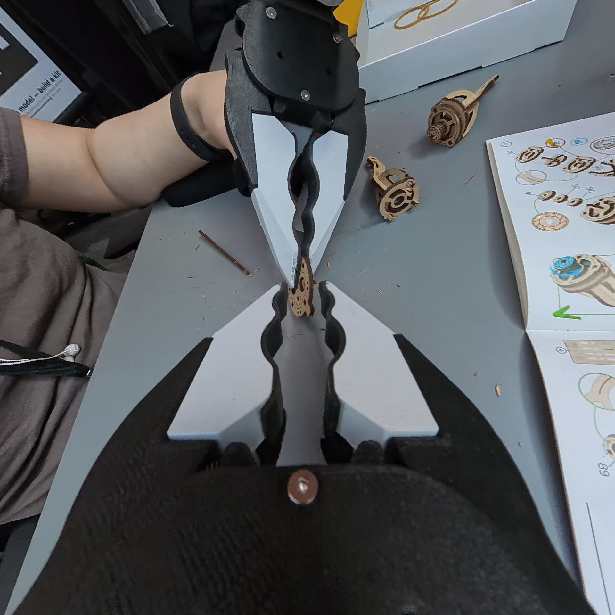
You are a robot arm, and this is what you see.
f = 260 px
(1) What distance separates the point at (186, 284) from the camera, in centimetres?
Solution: Depth: 24.9 cm.
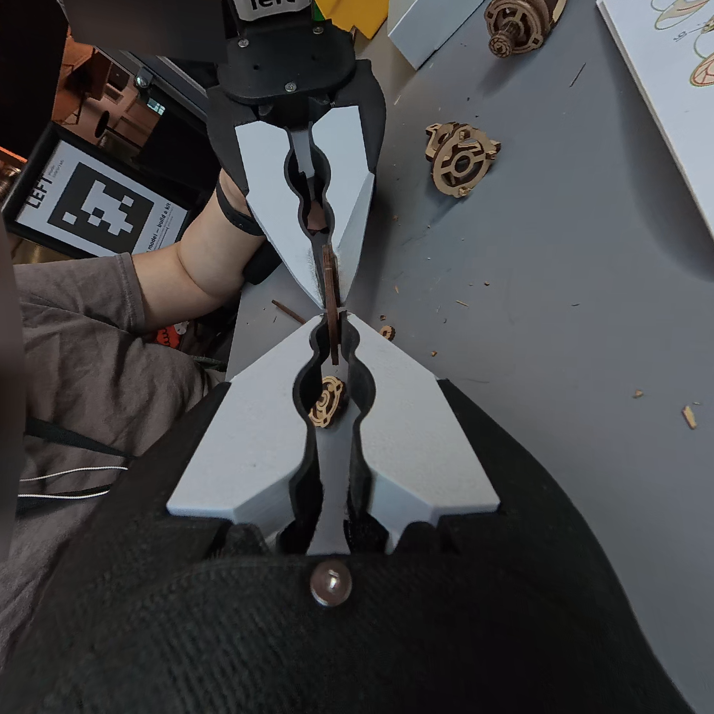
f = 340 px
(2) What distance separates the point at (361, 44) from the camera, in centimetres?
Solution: Depth: 40.8 cm.
